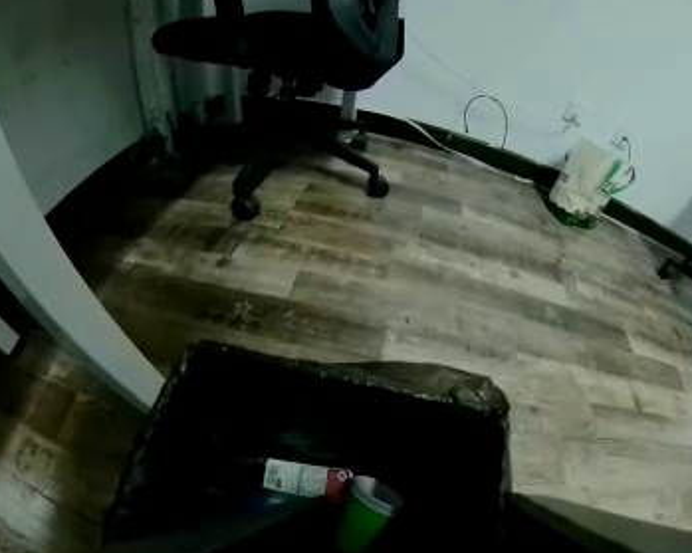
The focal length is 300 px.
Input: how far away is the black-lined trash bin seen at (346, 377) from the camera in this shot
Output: About 21.7cm.
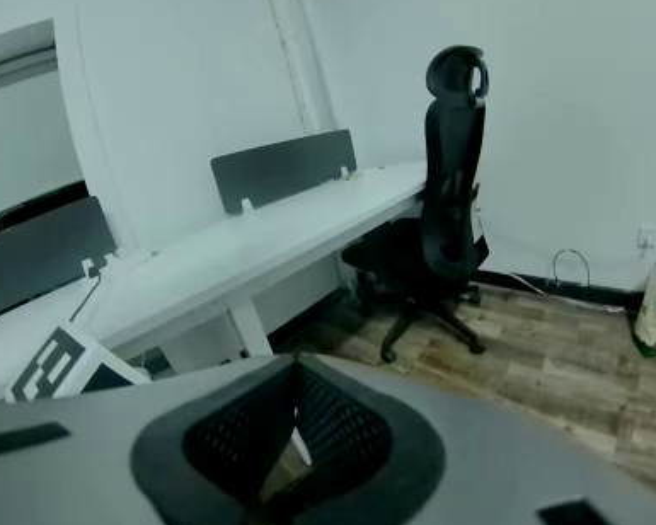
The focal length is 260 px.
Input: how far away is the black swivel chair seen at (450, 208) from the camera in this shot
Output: About 92.0cm.
